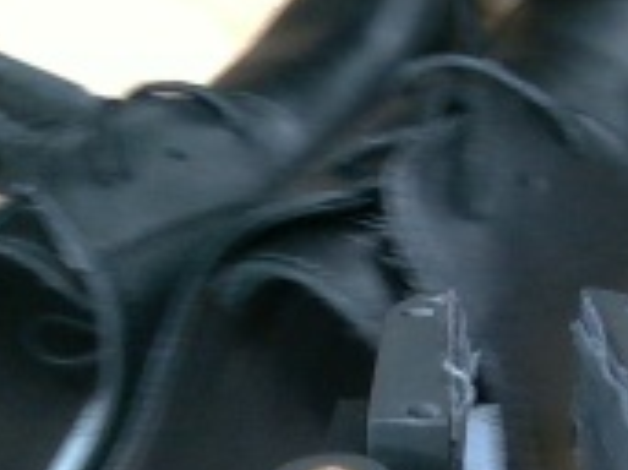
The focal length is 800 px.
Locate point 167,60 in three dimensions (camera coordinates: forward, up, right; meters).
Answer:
(0.393, 0.079, -0.065)

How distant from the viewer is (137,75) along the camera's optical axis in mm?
397

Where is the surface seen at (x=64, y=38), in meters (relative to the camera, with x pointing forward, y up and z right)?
(0.450, 0.099, -0.125)

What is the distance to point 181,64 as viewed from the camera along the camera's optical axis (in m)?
0.387

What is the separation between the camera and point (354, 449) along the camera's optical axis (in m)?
0.081

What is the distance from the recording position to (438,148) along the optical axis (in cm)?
16.1

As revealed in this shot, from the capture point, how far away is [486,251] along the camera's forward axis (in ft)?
0.484

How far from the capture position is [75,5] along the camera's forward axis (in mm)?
467

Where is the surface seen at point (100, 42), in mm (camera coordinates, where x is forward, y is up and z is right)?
(431, 94, -103)

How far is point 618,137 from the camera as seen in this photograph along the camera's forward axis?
0.542 ft

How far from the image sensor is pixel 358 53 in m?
0.241

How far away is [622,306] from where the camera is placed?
0.300ft
